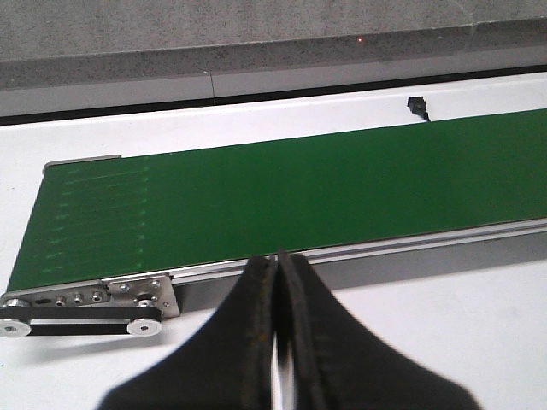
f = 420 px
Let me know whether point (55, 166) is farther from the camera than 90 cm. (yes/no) No
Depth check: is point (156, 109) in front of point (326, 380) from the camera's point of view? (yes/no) No
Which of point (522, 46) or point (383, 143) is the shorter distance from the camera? Point (383, 143)
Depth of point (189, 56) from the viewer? 56.0 cm
